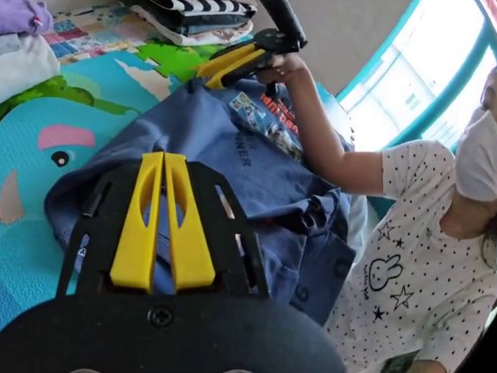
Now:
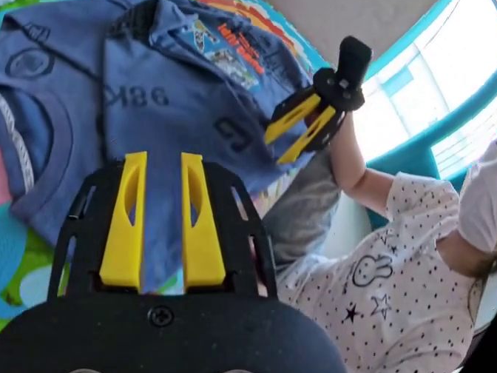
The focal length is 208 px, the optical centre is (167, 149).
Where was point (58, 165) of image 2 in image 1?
hidden
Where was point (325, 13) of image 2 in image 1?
[309, 34]
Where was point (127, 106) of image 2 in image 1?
hidden
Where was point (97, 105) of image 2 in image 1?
hidden
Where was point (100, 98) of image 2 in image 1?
hidden
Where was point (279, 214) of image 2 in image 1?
hidden
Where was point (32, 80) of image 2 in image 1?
hidden
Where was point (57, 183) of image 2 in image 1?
hidden
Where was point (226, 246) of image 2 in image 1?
on the gripper
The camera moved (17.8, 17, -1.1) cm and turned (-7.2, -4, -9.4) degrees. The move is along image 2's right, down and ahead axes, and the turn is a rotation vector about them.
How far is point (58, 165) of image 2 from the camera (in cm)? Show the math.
In image 1: hidden, so can't triangulate
Depth ≈ 24.5 cm
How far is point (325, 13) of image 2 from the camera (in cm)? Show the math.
In image 1: (309, 34)
Lens distortion: too large to triangulate
Depth ≈ 115.2 cm
